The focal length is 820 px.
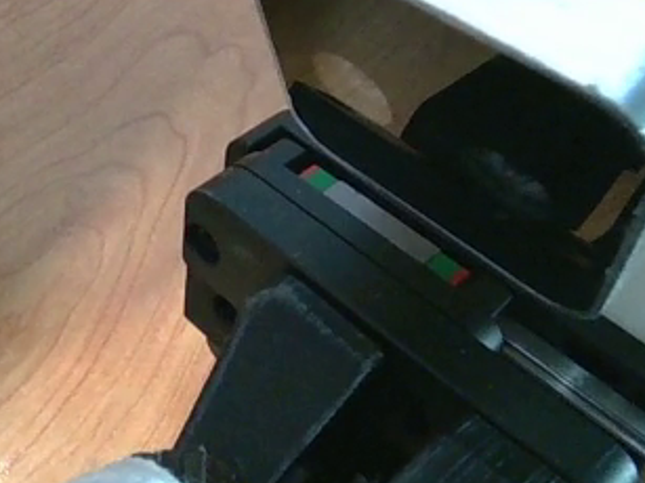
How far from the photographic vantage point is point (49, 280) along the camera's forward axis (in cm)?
21.1

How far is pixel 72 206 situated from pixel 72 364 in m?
0.044

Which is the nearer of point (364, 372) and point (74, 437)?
point (364, 372)

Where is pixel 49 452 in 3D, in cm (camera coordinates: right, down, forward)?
(-6.9, 5.4, 20.2)

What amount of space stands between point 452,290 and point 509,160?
0.044 meters

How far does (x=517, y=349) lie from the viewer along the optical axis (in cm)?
11.9

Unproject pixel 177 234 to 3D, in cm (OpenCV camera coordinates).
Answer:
(-4.7, -0.2, 26.4)

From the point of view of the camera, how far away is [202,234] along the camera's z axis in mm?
132

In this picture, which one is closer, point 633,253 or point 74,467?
point 633,253

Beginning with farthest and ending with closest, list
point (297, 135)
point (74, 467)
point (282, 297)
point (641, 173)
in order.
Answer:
point (74, 467) > point (297, 135) > point (282, 297) > point (641, 173)

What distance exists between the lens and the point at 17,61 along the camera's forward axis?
21.4 centimetres

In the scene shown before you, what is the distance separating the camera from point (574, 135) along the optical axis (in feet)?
0.225

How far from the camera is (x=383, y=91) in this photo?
82mm

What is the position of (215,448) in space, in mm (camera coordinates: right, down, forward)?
(-14, 26, 105)

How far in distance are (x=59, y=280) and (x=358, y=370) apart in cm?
13.0

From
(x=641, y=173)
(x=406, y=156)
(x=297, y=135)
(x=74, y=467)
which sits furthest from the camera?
(x=74, y=467)

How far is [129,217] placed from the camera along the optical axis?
0.801ft

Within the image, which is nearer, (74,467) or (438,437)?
(438,437)

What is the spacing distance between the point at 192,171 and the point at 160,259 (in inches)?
1.49

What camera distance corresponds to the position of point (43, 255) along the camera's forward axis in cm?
21.1

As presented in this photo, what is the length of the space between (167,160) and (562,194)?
0.203 m

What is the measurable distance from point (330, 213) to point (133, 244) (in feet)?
0.435

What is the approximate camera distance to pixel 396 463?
0.116 meters
